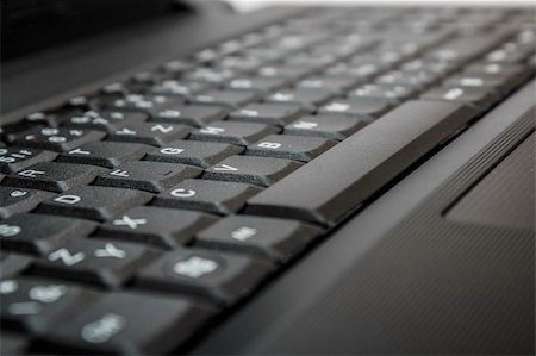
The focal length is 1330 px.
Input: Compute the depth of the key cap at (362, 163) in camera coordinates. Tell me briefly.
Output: The camera is 15 inches from the key cap at (362, 163).
